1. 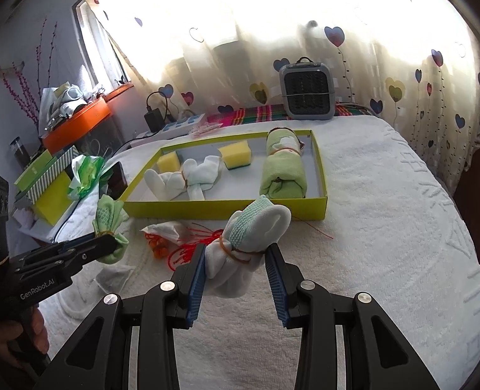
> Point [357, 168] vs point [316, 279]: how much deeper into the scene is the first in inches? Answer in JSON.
{"estimate_in": 3.6}
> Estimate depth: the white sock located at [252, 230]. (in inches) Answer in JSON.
{"estimate_in": 3.9}
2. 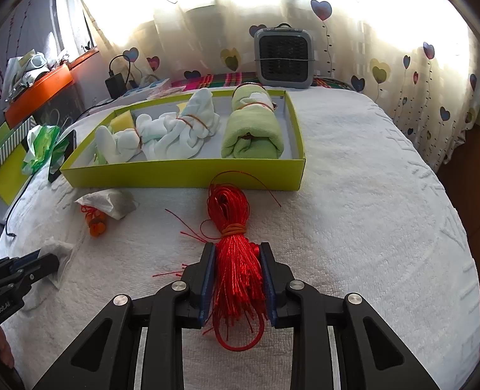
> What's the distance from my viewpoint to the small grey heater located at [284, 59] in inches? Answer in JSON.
{"estimate_in": 11.7}
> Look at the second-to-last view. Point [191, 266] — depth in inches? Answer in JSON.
{"estimate_in": 3.5}
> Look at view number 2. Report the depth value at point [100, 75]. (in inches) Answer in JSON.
{"estimate_in": 16.5}
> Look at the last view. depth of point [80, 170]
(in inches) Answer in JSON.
{"estimate_in": 6.2}
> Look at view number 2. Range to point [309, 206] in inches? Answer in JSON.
{"estimate_in": 5.8}
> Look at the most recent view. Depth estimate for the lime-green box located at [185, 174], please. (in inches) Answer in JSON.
{"estimate_in": 6.0}
